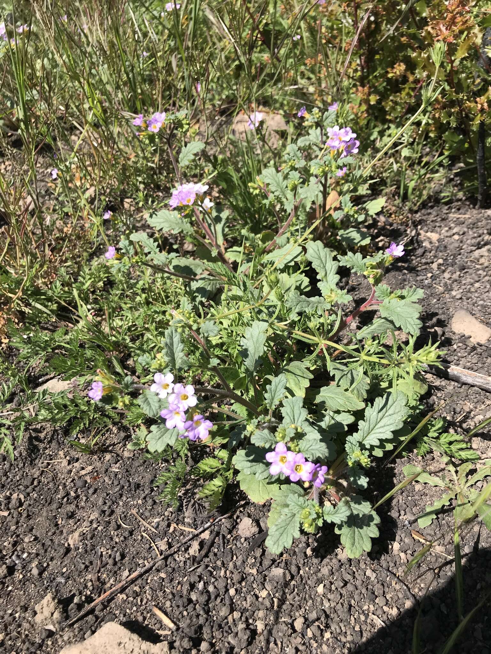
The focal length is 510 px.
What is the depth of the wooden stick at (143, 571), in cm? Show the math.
Opposite edges: (63, 626), (245, 500)
Actual size: about 14.1 cm
Size in pixels = sqrt((245 - 63)^2 + (626 - 500)^2) = 221 px
Distance = focal length * actual size / size in pixels = 510 * 14.1 / 221 = 32.5 cm
